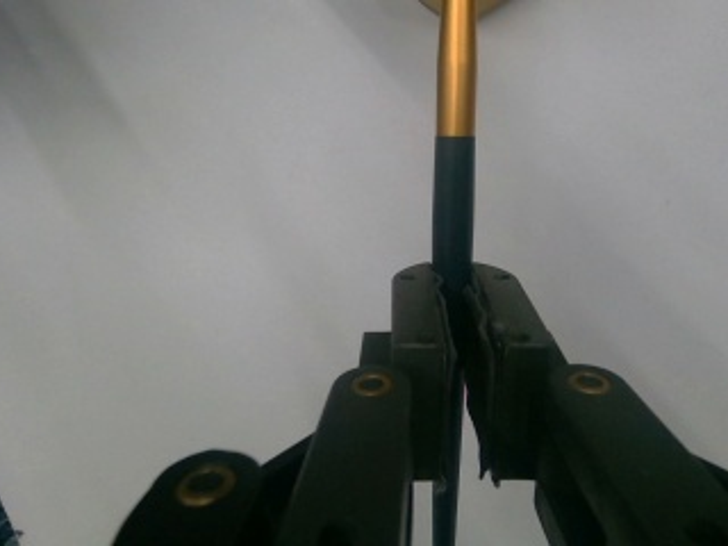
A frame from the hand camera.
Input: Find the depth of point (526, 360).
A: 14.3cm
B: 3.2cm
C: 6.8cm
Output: C
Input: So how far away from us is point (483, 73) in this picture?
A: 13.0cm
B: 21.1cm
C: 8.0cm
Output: B
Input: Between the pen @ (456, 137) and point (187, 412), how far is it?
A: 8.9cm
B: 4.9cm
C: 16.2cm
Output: C
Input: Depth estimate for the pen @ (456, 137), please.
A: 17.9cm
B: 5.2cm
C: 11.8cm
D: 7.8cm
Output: D
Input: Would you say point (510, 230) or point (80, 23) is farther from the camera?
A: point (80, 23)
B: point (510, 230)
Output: A
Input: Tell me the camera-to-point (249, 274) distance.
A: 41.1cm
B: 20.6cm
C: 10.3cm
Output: B
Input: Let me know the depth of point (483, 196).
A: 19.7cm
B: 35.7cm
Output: A
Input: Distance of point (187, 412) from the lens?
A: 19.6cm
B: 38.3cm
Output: A
